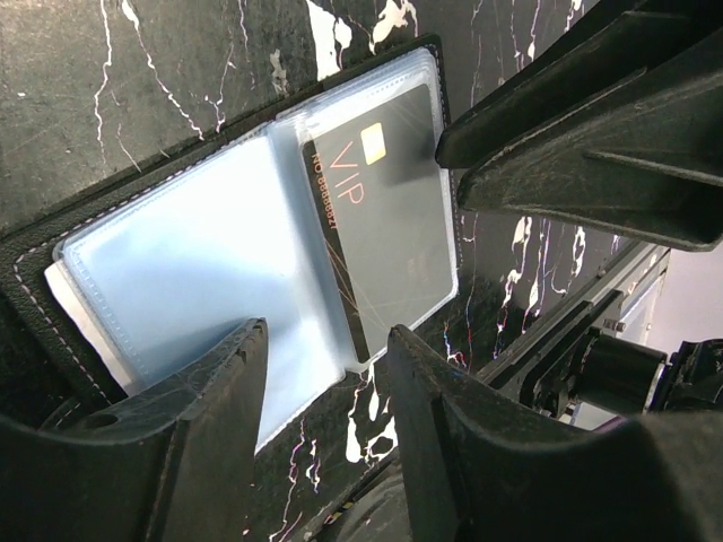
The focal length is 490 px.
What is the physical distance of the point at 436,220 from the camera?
0.603 ft

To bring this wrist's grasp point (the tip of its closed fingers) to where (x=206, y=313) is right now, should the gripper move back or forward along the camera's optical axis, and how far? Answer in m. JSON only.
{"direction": "back", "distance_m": 0.021}

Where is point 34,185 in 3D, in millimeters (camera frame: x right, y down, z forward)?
(-69, -18, 99)

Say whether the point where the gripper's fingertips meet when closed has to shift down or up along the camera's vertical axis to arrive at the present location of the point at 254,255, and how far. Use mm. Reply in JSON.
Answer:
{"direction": "up", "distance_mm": 23}

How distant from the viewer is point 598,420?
0.438 m

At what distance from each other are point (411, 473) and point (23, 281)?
0.297 ft

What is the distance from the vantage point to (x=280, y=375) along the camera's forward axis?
155mm

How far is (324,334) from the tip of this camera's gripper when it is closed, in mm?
17

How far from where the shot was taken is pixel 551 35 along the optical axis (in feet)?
0.853

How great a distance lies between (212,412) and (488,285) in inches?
8.59

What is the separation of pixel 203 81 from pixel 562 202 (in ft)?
0.357

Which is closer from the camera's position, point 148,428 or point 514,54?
point 148,428

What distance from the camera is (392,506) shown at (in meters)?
0.266

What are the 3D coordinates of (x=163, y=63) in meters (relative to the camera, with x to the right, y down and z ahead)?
(-0.047, -0.049, 0.113)

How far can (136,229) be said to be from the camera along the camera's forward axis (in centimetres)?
10.9

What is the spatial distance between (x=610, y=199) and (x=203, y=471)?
0.139 metres

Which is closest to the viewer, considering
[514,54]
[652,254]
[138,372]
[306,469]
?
[138,372]

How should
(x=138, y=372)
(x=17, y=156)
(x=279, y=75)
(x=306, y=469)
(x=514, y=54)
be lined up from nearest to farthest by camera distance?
(x=17, y=156)
(x=138, y=372)
(x=279, y=75)
(x=306, y=469)
(x=514, y=54)

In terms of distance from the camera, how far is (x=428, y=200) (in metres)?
0.177

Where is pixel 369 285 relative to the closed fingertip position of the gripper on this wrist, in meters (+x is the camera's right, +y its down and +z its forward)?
(0.014, -0.014, 0.020)

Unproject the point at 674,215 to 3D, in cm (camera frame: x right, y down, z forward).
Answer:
(9.9, -1.8, 16.0)

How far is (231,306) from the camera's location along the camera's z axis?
0.134 meters

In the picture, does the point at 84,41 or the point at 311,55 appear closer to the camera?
the point at 84,41

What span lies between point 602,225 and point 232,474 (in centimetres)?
12.9

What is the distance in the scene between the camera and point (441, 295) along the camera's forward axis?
0.201 metres

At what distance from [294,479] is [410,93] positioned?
0.486ft

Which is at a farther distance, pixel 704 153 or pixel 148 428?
pixel 704 153
